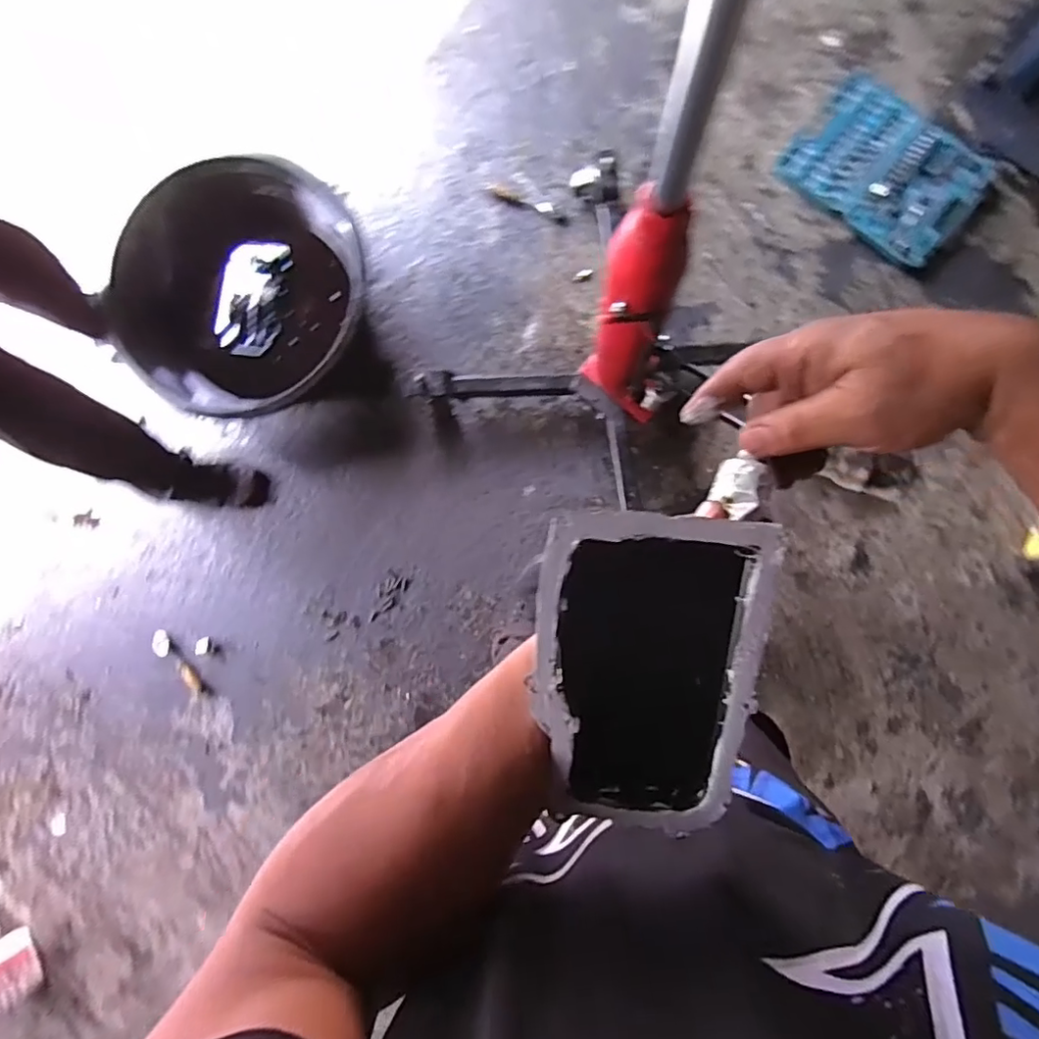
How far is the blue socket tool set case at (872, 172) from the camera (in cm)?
125.2
